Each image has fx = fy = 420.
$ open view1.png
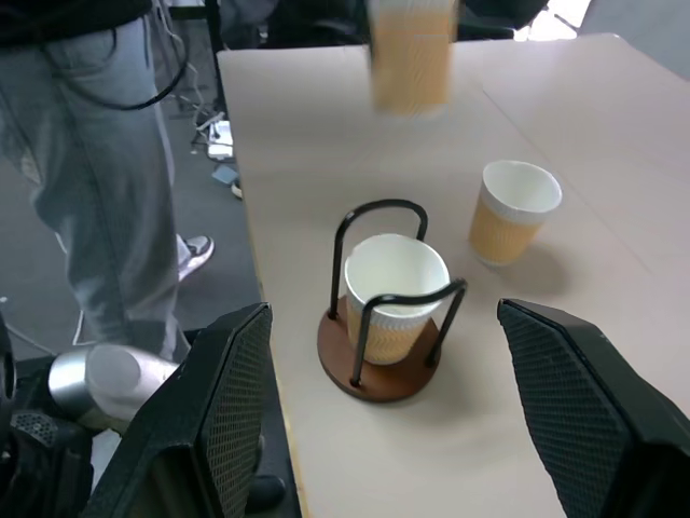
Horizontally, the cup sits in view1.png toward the right.
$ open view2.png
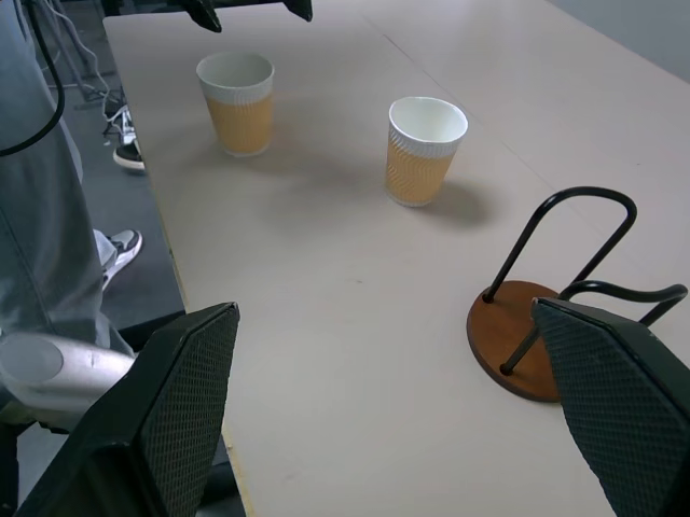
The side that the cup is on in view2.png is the left.
